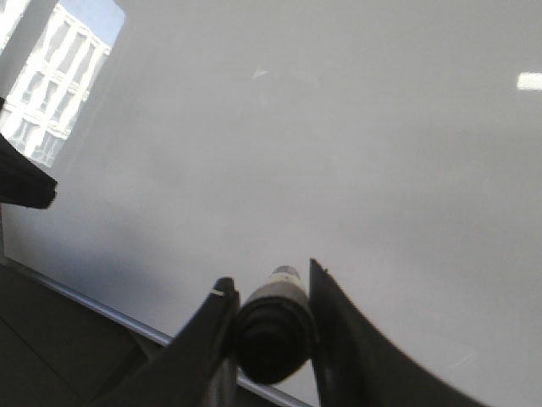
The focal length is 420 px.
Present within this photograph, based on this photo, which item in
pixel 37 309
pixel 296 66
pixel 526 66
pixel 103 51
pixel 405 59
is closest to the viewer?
pixel 526 66

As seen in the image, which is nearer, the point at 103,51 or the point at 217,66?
the point at 217,66

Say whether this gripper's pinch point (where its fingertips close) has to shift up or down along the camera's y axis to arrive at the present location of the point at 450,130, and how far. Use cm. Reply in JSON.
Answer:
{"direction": "up", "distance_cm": 8.3}

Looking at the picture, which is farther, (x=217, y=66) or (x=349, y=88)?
(x=217, y=66)

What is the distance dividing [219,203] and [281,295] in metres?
0.385

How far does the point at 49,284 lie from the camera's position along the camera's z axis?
0.708 meters

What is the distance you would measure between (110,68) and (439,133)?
40.8 cm

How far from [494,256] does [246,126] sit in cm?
26.1

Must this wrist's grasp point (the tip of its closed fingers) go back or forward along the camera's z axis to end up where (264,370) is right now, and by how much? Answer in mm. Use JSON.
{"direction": "back", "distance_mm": 46}

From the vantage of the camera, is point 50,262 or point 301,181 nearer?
point 301,181

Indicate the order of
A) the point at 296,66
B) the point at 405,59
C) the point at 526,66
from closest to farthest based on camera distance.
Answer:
the point at 526,66 → the point at 405,59 → the point at 296,66

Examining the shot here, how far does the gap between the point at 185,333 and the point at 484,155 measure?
310 mm

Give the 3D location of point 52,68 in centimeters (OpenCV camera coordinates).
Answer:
(-30.5, -17.7, 59.6)

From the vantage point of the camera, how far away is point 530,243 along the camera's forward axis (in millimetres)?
315

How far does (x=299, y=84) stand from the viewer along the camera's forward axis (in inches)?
15.88

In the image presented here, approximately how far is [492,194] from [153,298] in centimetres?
43.5

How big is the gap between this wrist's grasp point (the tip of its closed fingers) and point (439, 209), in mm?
271

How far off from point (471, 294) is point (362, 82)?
20.0 cm

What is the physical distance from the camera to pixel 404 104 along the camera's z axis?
0.353 m

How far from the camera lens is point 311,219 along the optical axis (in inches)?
16.42

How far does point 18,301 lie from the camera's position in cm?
94.0

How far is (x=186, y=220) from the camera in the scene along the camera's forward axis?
20.11 inches

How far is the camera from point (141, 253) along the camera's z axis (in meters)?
0.566

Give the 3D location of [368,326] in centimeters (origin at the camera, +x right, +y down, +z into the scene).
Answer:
(2.0, 2.7, 8.4)

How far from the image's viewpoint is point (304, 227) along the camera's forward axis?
0.423 m

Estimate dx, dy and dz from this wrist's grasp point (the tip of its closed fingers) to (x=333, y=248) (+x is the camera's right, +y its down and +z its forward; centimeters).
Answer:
(6.1, 2.1, 29.1)

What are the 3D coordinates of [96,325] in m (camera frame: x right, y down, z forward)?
(-0.457, 0.350, 1.122)
